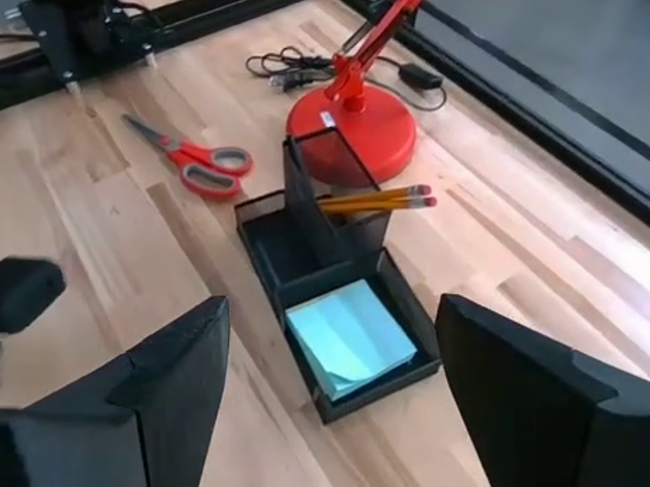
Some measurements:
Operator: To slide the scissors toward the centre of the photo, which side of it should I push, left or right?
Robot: Left
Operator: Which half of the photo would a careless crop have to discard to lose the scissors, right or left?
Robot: Left
